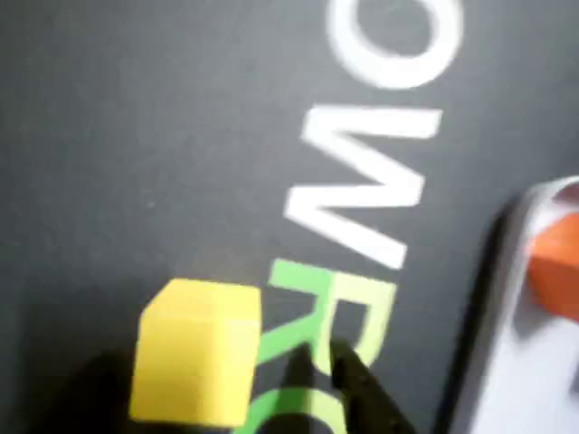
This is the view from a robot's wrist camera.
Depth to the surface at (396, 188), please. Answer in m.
Looks like 0.09 metres.

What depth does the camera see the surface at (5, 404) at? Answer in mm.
It's roughly 88 millimetres from the lens.

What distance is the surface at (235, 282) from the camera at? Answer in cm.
9 centimetres.

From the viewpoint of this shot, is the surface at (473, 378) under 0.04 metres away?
Nope.

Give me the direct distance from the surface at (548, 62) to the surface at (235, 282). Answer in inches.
About 5 inches apart.

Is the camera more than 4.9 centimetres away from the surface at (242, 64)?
Yep.

